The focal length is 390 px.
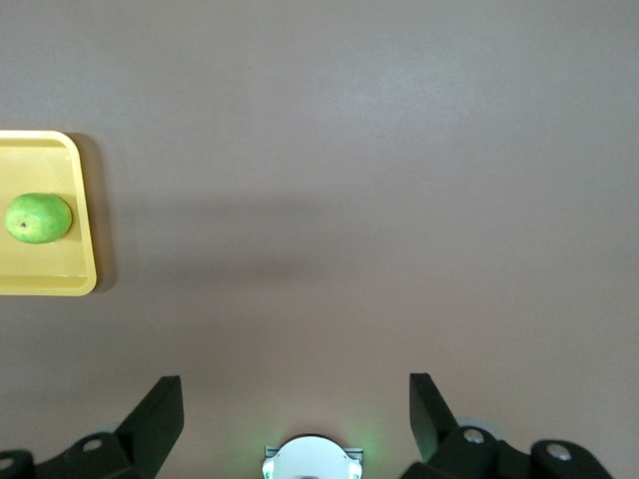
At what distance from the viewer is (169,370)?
0.699 metres

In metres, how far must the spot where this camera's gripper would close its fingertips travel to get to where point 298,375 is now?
0.561

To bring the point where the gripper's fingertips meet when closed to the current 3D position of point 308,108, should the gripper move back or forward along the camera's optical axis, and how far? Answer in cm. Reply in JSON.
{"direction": "forward", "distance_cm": 41.1}

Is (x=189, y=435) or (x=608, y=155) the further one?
(x=189, y=435)

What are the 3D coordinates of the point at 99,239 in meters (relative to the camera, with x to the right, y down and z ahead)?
(-0.370, -0.003, 0.639)

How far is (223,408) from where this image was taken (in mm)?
717

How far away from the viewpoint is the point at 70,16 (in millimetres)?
552

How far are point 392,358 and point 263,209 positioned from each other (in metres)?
0.343

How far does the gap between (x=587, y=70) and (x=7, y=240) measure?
37.15 inches

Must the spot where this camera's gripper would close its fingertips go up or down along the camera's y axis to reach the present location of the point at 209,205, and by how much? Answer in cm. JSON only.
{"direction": "up", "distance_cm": 11.7}

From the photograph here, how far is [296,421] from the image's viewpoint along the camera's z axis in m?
0.719

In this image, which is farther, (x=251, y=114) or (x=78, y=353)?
(x=78, y=353)

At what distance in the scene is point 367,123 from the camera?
0.577 meters

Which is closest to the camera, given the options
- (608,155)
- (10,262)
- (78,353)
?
(608,155)

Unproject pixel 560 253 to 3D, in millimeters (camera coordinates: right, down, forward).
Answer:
(386, 21, 619)

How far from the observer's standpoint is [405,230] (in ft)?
2.026

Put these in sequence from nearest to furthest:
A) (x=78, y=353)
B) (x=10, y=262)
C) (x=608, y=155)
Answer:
(x=608, y=155), (x=10, y=262), (x=78, y=353)

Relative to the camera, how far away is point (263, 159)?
1.956 feet

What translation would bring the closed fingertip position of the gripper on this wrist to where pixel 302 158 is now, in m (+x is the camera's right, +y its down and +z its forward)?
(-0.020, -0.187, 0.430)

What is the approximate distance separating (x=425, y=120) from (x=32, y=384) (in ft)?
2.758

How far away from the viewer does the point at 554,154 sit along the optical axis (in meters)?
0.579

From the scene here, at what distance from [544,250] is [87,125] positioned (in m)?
0.748

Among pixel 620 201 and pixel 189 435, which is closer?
pixel 620 201

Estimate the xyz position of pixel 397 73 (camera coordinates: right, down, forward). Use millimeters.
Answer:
(110, -243, 557)

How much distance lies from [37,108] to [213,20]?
30.5 centimetres

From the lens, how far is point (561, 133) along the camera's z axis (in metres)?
0.571

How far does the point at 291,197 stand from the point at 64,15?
416 millimetres
